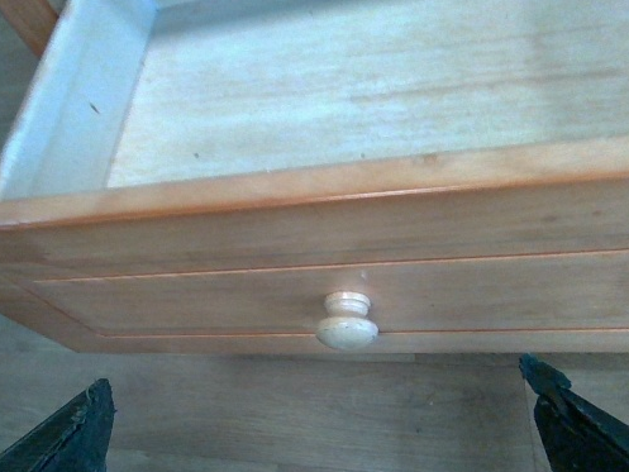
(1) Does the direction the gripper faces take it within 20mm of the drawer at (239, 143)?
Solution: Nope
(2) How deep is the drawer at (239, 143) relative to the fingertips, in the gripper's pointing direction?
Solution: Something like 241mm.
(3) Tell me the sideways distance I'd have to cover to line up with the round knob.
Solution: My estimate is 19mm to the right.
